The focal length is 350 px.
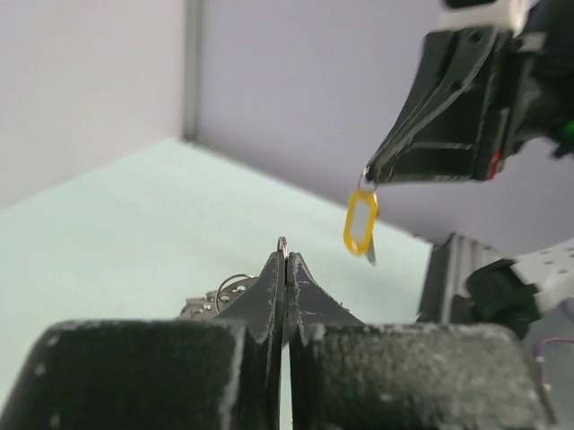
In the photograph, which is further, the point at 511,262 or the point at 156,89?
the point at 156,89

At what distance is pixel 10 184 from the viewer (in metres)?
0.590

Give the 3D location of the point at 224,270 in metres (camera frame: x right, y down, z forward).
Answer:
(-0.108, 0.087, 0.578)

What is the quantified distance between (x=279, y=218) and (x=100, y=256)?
0.333 m

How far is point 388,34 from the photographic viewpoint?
665 mm

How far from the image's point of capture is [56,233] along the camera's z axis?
0.571 m

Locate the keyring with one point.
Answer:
(282, 242)

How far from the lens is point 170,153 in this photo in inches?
33.68

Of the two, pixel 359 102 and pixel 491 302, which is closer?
pixel 491 302

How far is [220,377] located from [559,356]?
0.718m

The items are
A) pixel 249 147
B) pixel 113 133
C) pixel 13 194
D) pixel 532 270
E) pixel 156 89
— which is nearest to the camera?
pixel 532 270

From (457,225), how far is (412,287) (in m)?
0.250

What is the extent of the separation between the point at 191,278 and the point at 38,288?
20.7cm

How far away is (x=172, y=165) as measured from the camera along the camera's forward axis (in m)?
0.815

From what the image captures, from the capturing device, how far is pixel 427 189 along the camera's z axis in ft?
2.557

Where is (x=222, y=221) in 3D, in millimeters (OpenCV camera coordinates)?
(-131, 8, 682)

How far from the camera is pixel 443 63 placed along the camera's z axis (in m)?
0.239

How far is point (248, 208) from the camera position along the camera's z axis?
73.2 centimetres
